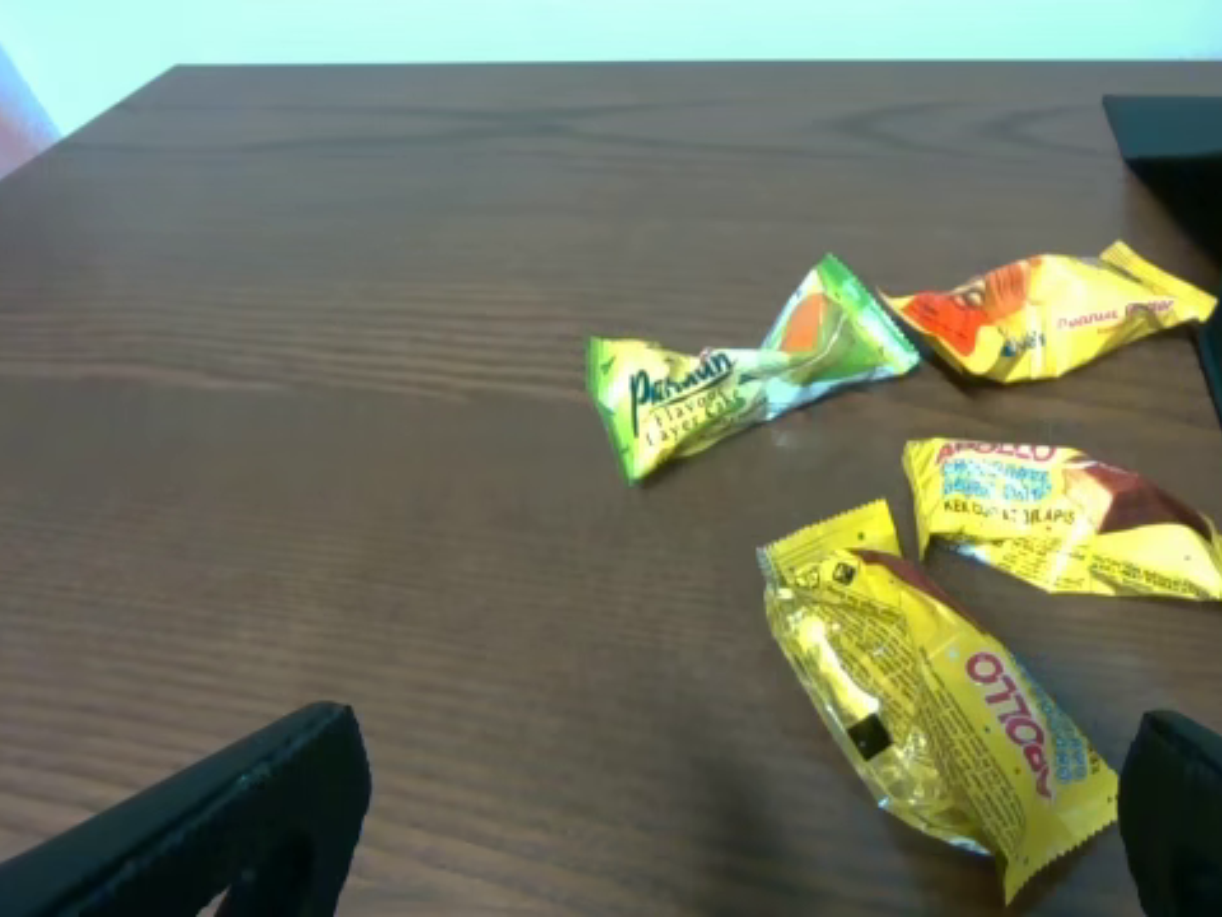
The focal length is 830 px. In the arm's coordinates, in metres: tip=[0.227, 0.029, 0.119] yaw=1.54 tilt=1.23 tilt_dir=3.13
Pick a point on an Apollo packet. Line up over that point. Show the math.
Apollo packet: pixel (1045, 314)
Where the gripper would land: below the picture
Gap right in the picture ≈ 0.110 m
Gap up in the picture ≈ 0.216 m
Picture right, in the arm's axes = (cos(yaw), sin(yaw)) = (cos(1.54), sin(1.54)) = (0.031, 1.000)
Picture up, in the arm's axes = (-sin(yaw), cos(yaw)) = (-1.000, 0.031)
Move = gap right × picture right + gap up × picture up = 0.110 × (0.031, 1.000) + 0.216 × (-1.000, 0.031) = (-0.213, 0.117) m
Target = tip + move = (0.227, 0.029) + (-0.213, 0.117) = (0.014, 0.146) m
Length of the move = √((-0.213)² + 0.117²) = 0.243 m
Already lined up (within 0.02 m)? 0.243 ≥ 0.02, so no
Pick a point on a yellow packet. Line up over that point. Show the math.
Yellow packet: pixel (976, 762)
Where the gripper would land: below the picture
Gap right in the picture ≈ 0.053 m
Gap up in the picture ≈ 0.046 m
Picture right, in the arm's axes = (cos(yaw), sin(yaw)) = (cos(1.54), sin(1.54)) = (0.031, 1.000)
Picture up, in the arm's axes = (-sin(yaw), cos(yaw)) = (-1.000, 0.031)
Move = gap right × picture right + gap up × picture up = 0.053 × (0.031, 1.000) + 0.046 × (-1.000, 0.031) = (-0.044, 0.054) m
Target = tip + move = (0.227, 0.029) + (-0.044, 0.054) = (0.183, 0.083) m
Length of the move = √((-0.044)² + 0.054²) = 0.070 m
Already lined up (within 0.02 m)? 0.070 ≥ 0.02, so no
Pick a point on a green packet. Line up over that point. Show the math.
Green packet: pixel (675, 398)
Where the gripper would land: below the picture
Gap right in the picture ≈ -0.028 m
Gap up in the picture ≈ 0.178 m
Picture right, in the arm's axes = (cos(yaw), sin(yaw)) = (cos(1.54), sin(1.54)) = (0.031, 1.000)
Picture up, in the arm's axes = (-sin(yaw), cos(yaw)) = (-1.000, 0.031)
Move = gap right × picture right + gap up × picture up = -0.028 × (0.031, 1.000) + 0.178 × (-1.000, 0.031) = (-0.179, -0.022) m
Target = tip + move = (0.227, 0.029) + (-0.179, -0.022) = (0.048, 0.007) m
Length of the move = √((-0.179)² + (-0.022)²) = 0.180 m
Already lined up (within 0.02 m)? 0.180 ≥ 0.02, so no
